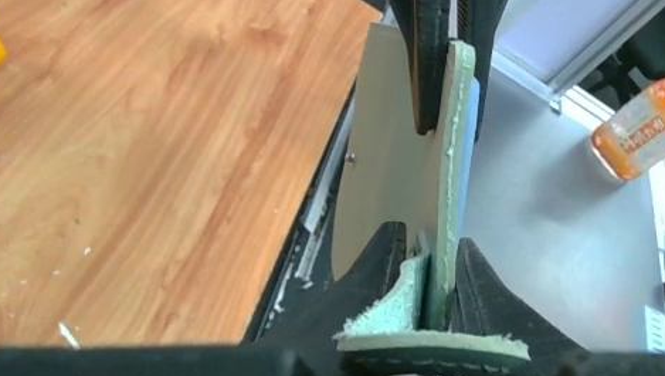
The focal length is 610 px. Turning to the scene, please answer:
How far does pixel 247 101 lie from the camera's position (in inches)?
25.62

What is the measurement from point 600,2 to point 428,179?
2.620 ft

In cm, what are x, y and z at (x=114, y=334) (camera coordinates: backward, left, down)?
(-48.5, 15.7, 10.7)

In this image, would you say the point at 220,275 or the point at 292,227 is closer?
the point at 220,275

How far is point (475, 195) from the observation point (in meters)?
0.732

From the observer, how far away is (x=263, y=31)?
71.3 centimetres

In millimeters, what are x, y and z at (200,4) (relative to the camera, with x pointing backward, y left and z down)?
(-690, 141, -200)

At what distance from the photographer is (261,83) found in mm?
671

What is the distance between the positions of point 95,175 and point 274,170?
0.521 feet

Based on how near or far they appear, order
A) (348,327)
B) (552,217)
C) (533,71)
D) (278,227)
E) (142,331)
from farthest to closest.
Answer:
(533,71), (552,217), (278,227), (142,331), (348,327)

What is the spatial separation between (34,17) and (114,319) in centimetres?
29.1

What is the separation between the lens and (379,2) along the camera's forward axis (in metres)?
0.875

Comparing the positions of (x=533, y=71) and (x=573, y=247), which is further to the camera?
(x=533, y=71)

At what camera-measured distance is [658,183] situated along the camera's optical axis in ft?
3.066

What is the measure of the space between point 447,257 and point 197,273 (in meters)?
0.443

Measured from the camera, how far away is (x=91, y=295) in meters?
0.493

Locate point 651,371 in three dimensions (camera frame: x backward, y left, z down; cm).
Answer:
(-3.1, -1.7, 1.0)

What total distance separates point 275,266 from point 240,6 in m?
0.317

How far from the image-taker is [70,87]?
1.879 feet

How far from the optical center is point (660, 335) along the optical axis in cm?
74.5

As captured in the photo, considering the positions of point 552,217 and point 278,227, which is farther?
point 552,217

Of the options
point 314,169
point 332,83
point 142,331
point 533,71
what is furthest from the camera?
point 533,71
